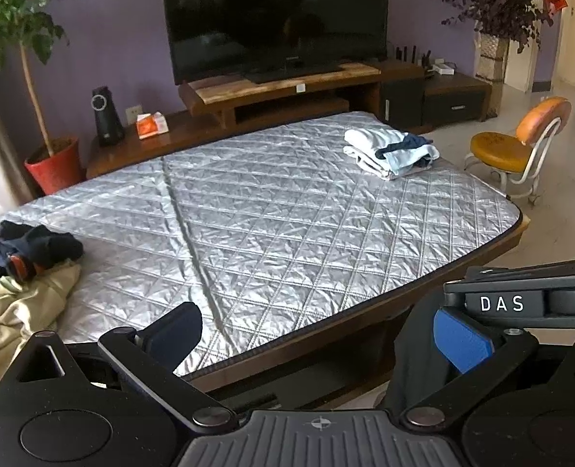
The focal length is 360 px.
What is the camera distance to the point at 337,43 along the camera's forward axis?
1.544 m

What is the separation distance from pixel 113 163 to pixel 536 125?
1522 mm

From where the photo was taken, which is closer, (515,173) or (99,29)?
(515,173)

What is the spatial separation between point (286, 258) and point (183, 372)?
24.9 cm

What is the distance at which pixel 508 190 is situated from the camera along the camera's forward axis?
1279mm

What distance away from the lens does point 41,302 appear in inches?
19.04

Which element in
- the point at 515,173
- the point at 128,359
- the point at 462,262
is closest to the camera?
the point at 128,359

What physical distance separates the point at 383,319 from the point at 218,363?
0.830 feet

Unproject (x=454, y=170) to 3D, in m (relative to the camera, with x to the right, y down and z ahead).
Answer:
(0.389, -0.146, 0.777)

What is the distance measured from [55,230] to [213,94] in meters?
0.887

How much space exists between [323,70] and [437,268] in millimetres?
1270

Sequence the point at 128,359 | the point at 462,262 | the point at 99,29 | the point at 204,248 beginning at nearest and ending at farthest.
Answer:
the point at 128,359, the point at 462,262, the point at 204,248, the point at 99,29

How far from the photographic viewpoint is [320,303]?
50.9 centimetres

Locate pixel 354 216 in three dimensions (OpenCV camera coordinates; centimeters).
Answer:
(12.4, -3.2, 66.8)

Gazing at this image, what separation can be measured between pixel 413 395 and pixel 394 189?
48.1cm

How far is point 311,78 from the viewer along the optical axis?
57.49 inches

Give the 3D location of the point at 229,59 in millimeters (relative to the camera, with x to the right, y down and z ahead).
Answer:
(-257, -730, 1397)

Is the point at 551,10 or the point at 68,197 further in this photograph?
the point at 551,10

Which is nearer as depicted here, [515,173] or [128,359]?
[128,359]

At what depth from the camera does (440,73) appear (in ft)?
6.416

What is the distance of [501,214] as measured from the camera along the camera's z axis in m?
0.635

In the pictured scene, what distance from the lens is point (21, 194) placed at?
1.227 meters

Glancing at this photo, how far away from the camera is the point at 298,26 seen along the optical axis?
142.0 cm
